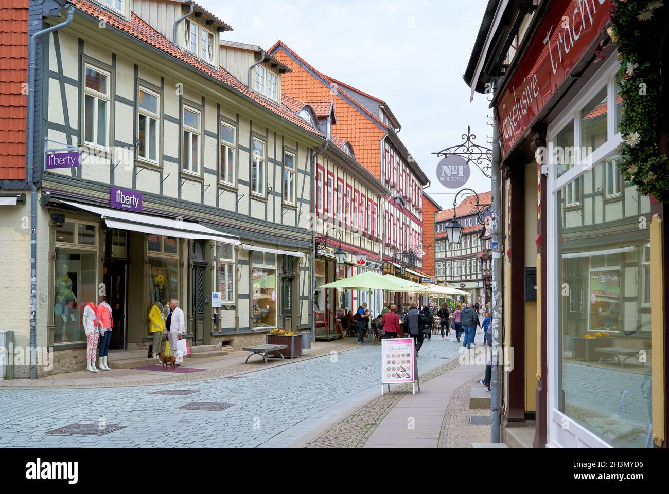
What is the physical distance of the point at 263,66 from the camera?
85.8ft

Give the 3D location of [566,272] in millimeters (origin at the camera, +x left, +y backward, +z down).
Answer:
(-1902, -5863, 211)

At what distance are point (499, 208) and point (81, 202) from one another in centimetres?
965

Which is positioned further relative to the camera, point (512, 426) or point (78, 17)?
point (78, 17)

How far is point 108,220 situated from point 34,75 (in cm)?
317

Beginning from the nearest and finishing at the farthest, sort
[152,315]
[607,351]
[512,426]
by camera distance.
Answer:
1. [607,351]
2. [512,426]
3. [152,315]

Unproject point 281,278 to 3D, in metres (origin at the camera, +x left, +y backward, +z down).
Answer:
(1.90, -25.77, 1.13)

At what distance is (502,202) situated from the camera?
9.06 m

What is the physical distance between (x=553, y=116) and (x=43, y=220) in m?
11.0

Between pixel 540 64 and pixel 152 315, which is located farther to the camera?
pixel 152 315

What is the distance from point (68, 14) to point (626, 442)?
13.6 metres

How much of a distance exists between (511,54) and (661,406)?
20.2ft

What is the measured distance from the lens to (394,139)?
48031mm

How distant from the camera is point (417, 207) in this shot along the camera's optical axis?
211 feet

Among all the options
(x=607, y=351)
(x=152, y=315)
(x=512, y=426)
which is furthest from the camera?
(x=152, y=315)

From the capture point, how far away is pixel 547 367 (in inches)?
253

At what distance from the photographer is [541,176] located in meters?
6.64

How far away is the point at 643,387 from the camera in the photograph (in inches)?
154

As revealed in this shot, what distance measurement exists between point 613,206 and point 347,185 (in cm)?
3115

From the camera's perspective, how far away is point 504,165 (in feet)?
28.1

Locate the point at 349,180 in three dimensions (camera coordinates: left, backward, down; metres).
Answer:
(-0.74, -36.03, -3.35)

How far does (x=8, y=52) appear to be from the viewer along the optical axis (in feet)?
46.7

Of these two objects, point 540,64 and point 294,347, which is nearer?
point 540,64
